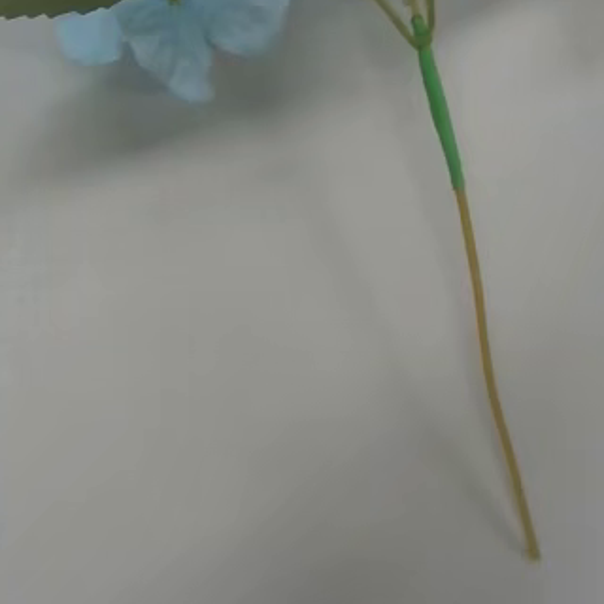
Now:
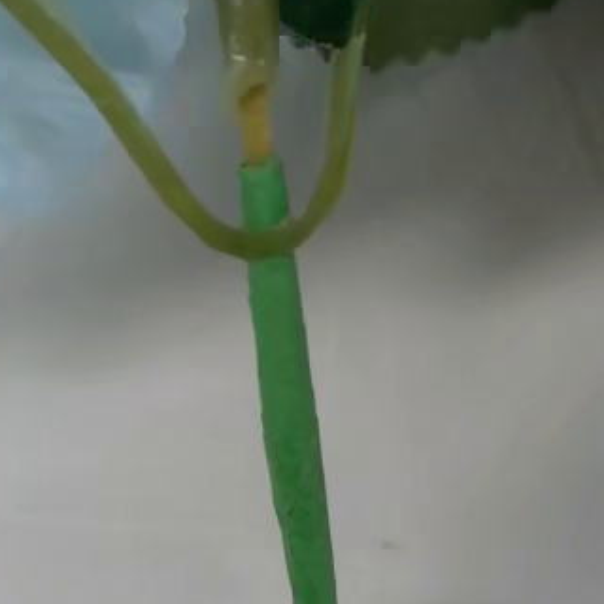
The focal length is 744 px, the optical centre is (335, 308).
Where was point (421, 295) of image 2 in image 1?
[456, 21]
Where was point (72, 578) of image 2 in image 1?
[283, 193]
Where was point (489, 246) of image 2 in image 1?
out of view
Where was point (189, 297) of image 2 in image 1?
[334, 21]
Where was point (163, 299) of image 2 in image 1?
[320, 22]
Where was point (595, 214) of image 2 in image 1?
out of view
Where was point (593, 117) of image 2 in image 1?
out of view
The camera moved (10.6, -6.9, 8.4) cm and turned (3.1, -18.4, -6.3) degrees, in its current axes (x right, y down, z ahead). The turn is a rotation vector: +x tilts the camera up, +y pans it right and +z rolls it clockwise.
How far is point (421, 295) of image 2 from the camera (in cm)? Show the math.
In image 1: (456, 21)
Lens distortion: small
Without the rotation = (456, 21) rotated by (-3.1, 18.4, 6.3) degrees = (752, 66)
Shift in x = 752 − 421 = 331 px
Pixels from centre = 752 − 335 = 417 px
Depth = (focal length × move right − pixels from centre × move ahead) ÷ shift = (744 × 10.6 − 417 × 8.4) ÷ 331 = (7886.4 − 3502.8) ÷ 331 = 4383.6 ÷ 331 = 13.2 cm
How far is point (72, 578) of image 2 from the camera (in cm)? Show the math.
In image 1: (283, 193)
Lens distortion: small
Without the rotation = (283, 193) rotated by (-3.1, 18.4, 6.3) degrees = (536, 239)
Shift in x = 536 − 72 = 464 px
Pixels from centre = 536 − 335 = 201 px
Depth = (focal length × move right − pixels from centre × move ahead) ÷ shift = (744 × 10.6 − 201 × 8.4) ÷ 464 = (7886.4 − 1688.4) ÷ 464 = 6198 ÷ 464 = 13.4 cm
